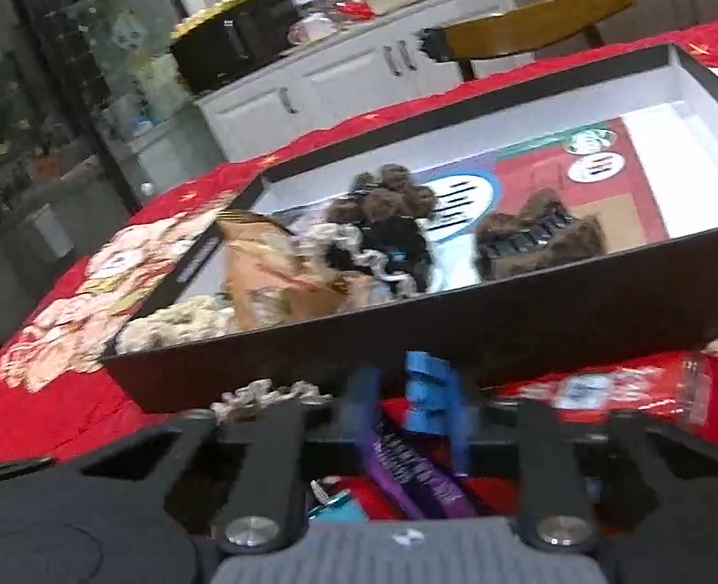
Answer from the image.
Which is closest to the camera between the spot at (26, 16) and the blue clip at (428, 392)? the blue clip at (428, 392)
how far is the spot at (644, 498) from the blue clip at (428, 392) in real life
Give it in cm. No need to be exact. 8 centimeters
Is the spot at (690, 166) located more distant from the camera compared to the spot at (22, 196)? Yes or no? no
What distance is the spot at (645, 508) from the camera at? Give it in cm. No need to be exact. 6 centimeters
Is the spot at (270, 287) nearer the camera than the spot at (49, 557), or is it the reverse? the spot at (49, 557)
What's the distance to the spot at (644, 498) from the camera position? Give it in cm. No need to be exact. 6 centimeters
